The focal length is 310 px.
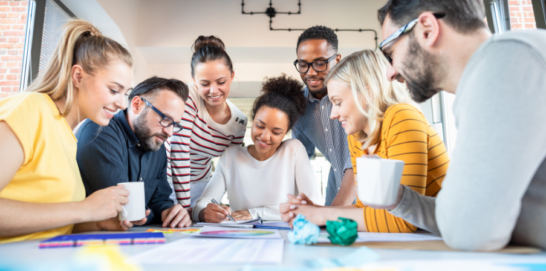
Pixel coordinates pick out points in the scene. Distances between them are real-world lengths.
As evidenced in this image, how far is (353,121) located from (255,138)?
762 mm

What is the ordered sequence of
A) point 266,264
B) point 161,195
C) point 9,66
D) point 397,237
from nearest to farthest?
point 266,264 < point 397,237 < point 161,195 < point 9,66

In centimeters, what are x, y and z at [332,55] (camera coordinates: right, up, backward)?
(38, 51, -200)

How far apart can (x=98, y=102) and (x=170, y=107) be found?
0.43 meters

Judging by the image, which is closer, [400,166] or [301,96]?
[400,166]

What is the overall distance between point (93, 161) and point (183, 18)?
129 inches

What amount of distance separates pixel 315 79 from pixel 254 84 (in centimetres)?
255

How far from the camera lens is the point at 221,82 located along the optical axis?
190cm

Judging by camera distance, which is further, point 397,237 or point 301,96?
point 301,96

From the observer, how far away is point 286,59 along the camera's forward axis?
4336 millimetres

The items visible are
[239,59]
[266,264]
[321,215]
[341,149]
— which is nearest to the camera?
[266,264]

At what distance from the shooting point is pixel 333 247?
0.69 metres

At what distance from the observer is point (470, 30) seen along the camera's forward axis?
726 millimetres

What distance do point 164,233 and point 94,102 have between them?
0.52 meters

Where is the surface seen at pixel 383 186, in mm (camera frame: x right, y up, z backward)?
(249, -114, -709)

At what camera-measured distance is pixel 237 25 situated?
4.02 m

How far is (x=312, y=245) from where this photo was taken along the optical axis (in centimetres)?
72

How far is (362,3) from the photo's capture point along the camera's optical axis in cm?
411

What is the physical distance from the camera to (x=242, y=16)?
4.04 meters

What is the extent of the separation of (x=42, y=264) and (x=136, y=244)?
19cm

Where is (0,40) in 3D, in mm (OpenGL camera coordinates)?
(-2068, 724, -2383)

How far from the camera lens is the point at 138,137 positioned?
4.73 feet

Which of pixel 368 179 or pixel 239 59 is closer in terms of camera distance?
pixel 368 179
